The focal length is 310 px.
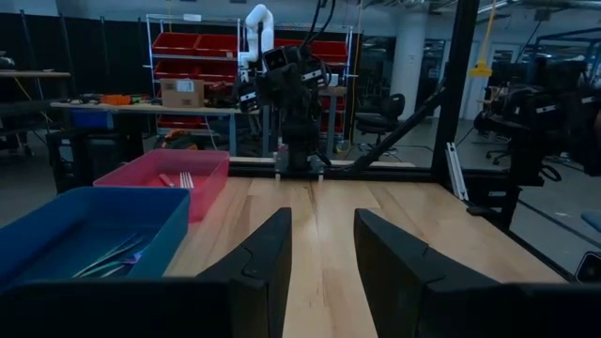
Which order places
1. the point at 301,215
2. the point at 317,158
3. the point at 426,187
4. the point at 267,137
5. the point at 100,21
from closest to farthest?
the point at 301,215 → the point at 426,187 → the point at 317,158 → the point at 267,137 → the point at 100,21

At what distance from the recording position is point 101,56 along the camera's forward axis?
3.69 metres

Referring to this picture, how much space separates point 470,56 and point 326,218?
0.50m

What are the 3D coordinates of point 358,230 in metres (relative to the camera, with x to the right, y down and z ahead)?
(0.018, 0.019, 0.099)

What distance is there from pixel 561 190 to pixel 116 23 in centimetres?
537.7

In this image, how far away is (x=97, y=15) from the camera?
384.8 centimetres

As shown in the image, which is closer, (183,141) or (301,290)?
(301,290)

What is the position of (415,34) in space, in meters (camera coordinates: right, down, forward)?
(1.774, -2.158, 4.742)

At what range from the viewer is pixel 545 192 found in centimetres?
304.7

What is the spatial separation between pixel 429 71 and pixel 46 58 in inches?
209.87

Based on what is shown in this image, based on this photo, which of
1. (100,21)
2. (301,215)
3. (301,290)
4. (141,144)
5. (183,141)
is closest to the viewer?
(301,290)

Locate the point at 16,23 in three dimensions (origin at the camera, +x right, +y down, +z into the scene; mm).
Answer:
(-3308, -1721, 3495)

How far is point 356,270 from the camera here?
0.41m

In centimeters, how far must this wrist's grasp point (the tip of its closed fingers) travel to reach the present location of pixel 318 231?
41.4

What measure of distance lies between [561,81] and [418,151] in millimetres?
3678

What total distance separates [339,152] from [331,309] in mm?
3280

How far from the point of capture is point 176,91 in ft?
8.52

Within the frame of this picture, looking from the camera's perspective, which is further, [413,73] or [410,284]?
[413,73]

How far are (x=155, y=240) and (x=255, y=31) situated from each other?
2.38 meters

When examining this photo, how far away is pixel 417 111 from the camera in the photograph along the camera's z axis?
729 millimetres

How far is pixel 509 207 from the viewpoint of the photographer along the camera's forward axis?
77.7 cm

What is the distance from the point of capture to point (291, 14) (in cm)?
429.8

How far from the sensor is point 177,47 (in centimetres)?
371.4

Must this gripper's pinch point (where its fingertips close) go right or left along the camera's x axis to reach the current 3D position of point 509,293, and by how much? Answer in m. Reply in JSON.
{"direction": "right", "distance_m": 0.017}

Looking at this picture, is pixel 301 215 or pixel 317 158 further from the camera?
pixel 317 158

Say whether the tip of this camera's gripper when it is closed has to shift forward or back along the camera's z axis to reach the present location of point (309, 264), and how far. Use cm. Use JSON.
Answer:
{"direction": "forward", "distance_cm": 31.6}

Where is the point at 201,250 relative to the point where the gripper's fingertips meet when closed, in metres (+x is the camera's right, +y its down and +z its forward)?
(-0.159, 0.096, 0.336)
